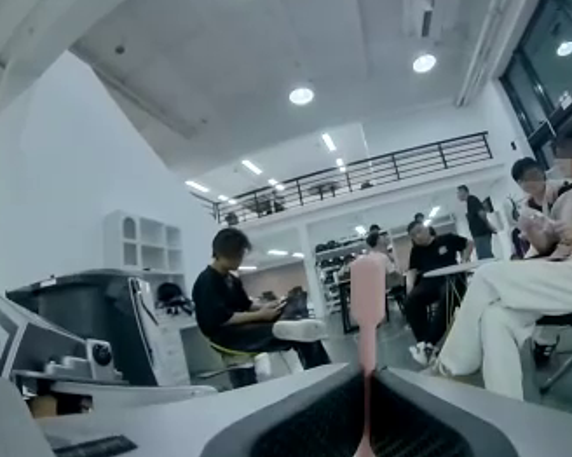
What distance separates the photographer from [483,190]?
5.275 metres

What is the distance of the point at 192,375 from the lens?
280.4 centimetres

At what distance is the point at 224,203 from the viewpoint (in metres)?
7.482

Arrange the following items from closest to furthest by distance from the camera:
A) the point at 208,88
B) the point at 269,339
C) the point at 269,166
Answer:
the point at 269,339 → the point at 208,88 → the point at 269,166

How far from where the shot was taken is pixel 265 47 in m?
4.996

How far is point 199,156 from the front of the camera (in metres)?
7.777

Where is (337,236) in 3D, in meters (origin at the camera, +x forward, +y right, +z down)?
(6.260, 1.212, 0.191)

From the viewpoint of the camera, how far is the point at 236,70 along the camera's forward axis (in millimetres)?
5509

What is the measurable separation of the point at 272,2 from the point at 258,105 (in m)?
2.616

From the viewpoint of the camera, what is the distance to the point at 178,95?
6.030 m

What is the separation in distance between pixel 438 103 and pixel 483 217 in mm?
4632

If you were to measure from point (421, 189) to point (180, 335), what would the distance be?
518.1 cm

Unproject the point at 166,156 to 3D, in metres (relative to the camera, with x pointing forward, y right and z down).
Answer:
(7.672, -3.506, -2.030)

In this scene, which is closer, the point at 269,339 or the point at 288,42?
the point at 269,339

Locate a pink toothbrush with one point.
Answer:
[368, 292]

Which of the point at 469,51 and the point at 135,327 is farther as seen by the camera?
the point at 469,51

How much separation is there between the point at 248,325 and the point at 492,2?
562.8cm

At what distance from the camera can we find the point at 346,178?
247.83 inches
